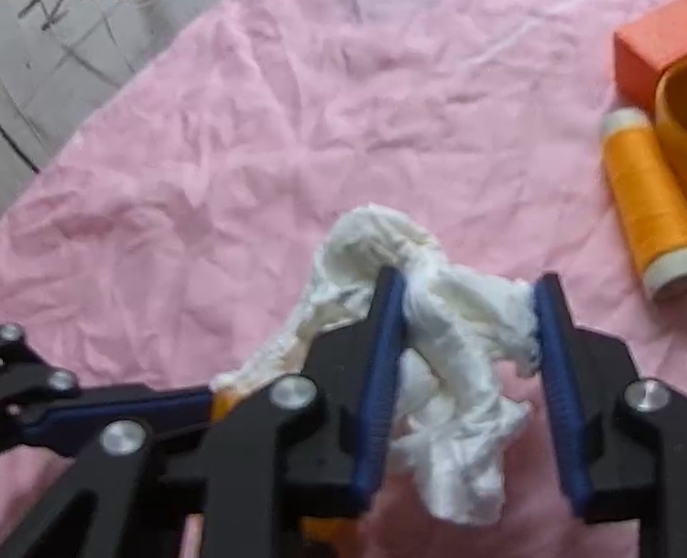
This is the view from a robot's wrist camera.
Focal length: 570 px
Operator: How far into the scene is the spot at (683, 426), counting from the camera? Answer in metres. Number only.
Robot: 0.069
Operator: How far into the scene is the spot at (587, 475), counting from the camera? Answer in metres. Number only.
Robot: 0.071
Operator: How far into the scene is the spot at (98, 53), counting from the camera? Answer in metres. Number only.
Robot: 0.895
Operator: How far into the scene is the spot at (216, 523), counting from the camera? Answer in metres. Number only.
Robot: 0.065
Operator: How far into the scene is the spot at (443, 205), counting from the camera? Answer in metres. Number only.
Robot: 0.171
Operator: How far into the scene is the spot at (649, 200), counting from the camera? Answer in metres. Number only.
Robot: 0.131
